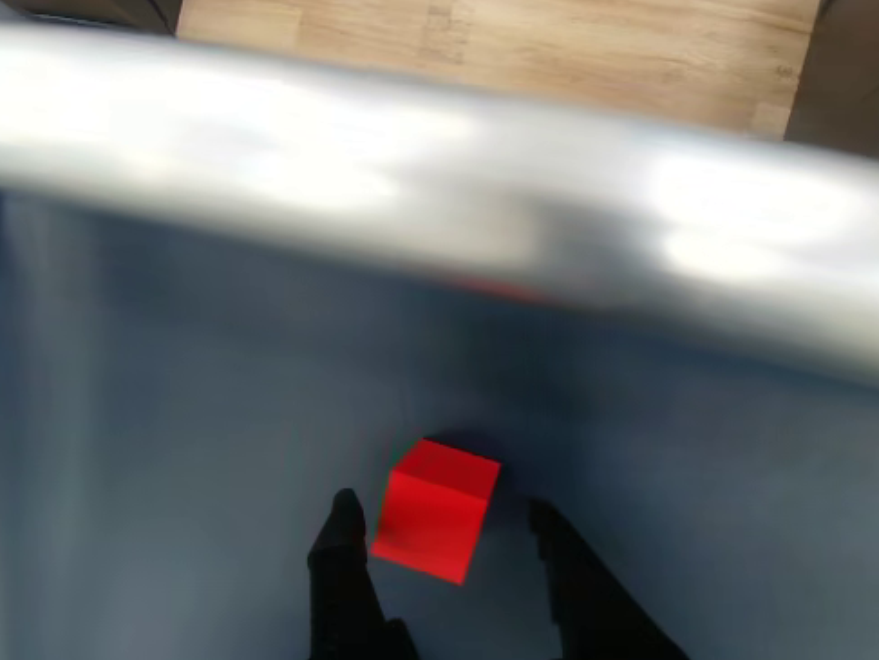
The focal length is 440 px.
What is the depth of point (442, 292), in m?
0.14
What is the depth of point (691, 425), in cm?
13.8
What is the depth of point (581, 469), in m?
0.14
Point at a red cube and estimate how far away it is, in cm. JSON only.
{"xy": [431, 512], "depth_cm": 12.6}
